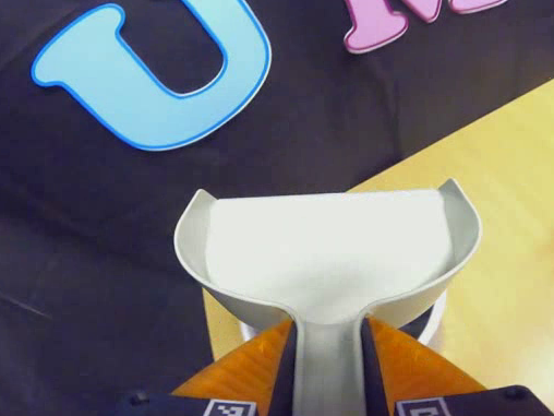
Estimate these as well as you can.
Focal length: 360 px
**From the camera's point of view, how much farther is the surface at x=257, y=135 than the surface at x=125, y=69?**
It's 142 mm deeper.

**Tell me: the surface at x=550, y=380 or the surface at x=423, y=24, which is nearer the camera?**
The closer one is the surface at x=550, y=380.

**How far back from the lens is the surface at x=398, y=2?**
Depth: 440 mm.

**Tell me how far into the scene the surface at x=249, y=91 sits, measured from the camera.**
Roughly 503 mm from the viewpoint.

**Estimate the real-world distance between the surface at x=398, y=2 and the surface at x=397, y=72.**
It's about 144 mm.

